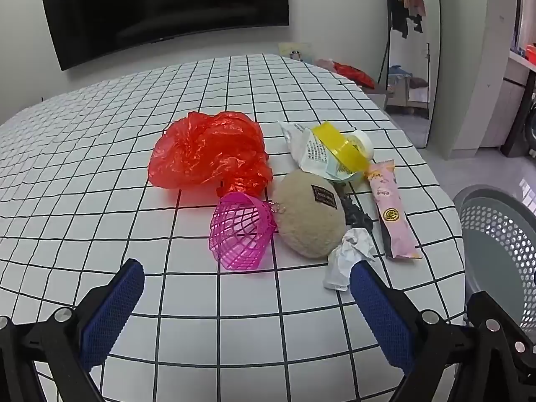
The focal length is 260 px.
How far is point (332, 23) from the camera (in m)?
1.192
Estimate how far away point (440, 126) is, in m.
1.365
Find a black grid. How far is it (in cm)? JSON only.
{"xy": [80, 169], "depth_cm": 32.9}
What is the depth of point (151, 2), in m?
1.019
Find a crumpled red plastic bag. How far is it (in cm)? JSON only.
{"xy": [208, 150], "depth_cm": 23.0}
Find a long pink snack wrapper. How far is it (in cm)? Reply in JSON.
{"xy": [392, 209], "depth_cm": 20.5}
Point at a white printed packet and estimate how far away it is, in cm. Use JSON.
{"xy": [314, 154], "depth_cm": 22.7}
